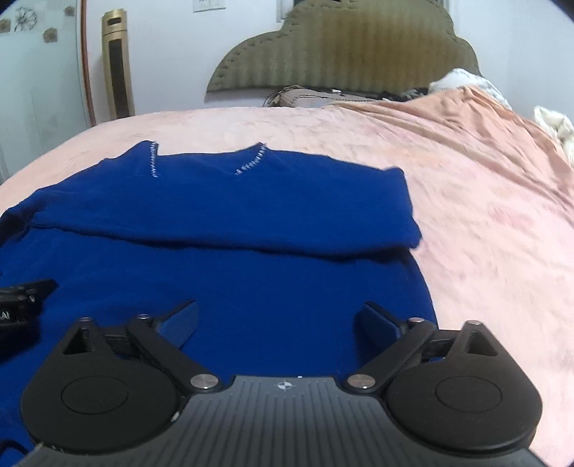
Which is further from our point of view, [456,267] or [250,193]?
[250,193]

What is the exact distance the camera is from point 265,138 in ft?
1.561

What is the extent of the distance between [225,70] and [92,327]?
1.489m

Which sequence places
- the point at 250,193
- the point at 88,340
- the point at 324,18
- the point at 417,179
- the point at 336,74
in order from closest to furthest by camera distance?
the point at 88,340 < the point at 250,193 < the point at 417,179 < the point at 324,18 < the point at 336,74

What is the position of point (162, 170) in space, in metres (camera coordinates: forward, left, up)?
(0.338, 0.170, 0.099)

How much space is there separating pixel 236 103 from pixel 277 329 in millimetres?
1482

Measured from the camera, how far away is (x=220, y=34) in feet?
3.559

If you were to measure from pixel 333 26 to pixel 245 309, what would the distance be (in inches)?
61.08

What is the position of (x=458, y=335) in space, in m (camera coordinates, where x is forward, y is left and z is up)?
(0.074, -0.061, -0.033)

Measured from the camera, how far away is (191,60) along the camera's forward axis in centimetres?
114.9

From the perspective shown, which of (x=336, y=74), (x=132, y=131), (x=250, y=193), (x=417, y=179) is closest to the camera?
(x=250, y=193)

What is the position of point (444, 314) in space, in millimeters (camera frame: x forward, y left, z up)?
(172, -124, -57)

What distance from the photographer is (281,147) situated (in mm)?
437

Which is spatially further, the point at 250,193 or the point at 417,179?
the point at 417,179

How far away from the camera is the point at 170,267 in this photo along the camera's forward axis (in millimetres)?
197

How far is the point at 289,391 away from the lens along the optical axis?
2.13 inches

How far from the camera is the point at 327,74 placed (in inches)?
50.23

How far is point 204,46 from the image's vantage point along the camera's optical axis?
1.115 meters

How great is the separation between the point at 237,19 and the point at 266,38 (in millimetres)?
207

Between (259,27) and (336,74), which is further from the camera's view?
(336,74)

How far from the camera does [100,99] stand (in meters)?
1.156

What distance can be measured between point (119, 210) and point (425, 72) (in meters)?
1.820

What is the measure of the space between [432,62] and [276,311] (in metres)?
1.867
